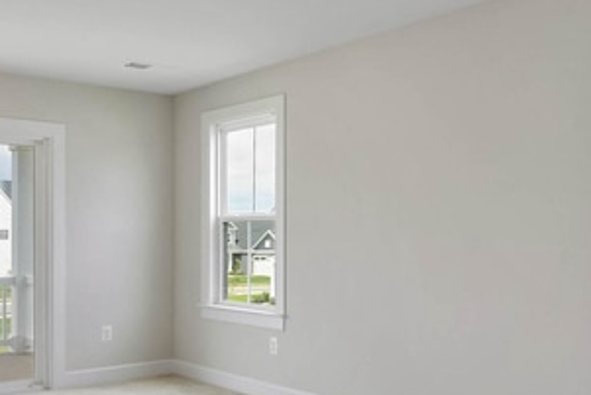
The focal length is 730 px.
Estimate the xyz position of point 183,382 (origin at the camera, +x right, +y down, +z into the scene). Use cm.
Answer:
(-93, 154, 601)

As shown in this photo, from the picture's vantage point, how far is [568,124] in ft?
11.7

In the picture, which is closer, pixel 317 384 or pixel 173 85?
pixel 317 384

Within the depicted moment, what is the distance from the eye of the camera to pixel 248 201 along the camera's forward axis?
19.1 ft

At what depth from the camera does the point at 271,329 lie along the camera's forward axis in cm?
537

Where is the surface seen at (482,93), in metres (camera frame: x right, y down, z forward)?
(1.01, -0.55, 3.98)

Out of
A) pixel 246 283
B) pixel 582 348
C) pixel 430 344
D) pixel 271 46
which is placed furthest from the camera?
pixel 246 283

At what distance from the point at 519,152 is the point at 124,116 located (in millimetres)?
3699

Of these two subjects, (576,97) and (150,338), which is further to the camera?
(150,338)

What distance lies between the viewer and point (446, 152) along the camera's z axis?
4.15m

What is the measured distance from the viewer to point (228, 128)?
239 inches

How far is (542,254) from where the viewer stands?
361 cm

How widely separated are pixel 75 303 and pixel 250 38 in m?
2.69

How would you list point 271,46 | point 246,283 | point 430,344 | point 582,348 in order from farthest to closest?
1. point 246,283
2. point 271,46
3. point 430,344
4. point 582,348

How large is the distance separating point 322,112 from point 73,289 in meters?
2.57

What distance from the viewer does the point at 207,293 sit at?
607 cm

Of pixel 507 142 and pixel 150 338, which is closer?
pixel 507 142

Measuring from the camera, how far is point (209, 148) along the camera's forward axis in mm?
6155

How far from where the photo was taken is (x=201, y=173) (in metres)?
6.22

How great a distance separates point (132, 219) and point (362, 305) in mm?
2544

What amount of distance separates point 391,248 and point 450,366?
0.82 m

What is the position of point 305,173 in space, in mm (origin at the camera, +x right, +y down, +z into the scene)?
(73, -156, 5166)

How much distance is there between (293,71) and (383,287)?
1736 millimetres
